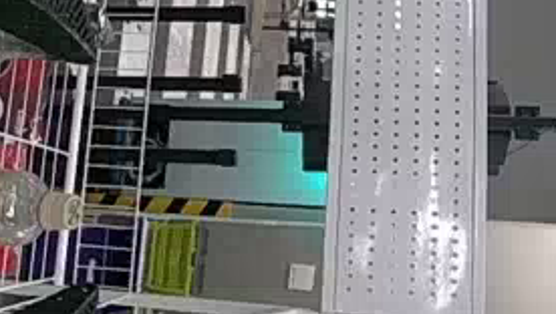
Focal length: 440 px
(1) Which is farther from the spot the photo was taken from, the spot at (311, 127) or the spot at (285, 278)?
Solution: The spot at (285, 278).
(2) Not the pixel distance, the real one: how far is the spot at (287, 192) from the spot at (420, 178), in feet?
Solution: 6 ft.
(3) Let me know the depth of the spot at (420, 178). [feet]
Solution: 2 ft.
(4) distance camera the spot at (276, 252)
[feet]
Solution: 7 ft.
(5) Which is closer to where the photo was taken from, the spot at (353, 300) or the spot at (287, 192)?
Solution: The spot at (353, 300).
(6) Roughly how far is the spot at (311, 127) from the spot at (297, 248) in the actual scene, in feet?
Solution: 3 ft.
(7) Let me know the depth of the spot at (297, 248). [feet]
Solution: 7 ft.
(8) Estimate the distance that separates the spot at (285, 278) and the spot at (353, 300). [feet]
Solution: 5 ft.
